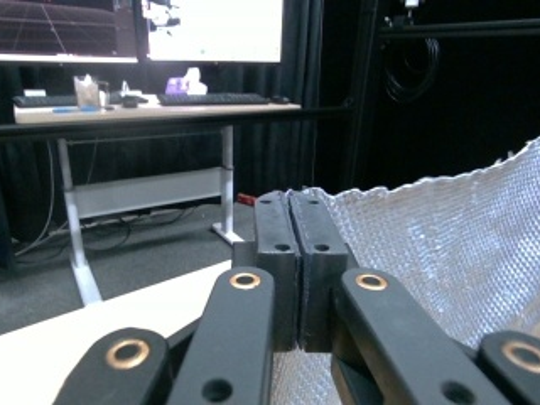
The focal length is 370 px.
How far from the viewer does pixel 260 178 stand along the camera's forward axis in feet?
8.225

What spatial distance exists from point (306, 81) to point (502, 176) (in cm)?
231.0

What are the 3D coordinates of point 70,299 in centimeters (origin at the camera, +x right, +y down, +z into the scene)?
(-79.0, 38.3, 139.9)

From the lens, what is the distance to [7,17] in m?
1.165

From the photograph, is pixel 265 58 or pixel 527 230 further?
pixel 265 58

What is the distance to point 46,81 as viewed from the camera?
1.579m

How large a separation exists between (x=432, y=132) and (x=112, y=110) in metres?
1.103

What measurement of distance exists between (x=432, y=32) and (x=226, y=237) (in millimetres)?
1261

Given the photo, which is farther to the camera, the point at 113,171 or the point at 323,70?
the point at 113,171

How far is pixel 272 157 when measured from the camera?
2.513 meters

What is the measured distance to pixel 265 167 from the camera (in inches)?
98.68

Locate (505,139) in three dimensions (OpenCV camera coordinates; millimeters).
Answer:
(711, -192, 1143)

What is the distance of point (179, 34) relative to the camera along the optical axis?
1460 mm

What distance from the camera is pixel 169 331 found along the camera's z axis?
41.2 centimetres

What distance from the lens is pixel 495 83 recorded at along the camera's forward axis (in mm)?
1145

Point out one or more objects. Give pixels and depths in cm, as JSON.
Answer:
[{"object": "cloth", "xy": [464, 253], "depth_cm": 19.7}]

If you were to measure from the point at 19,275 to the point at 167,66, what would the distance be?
1.118m
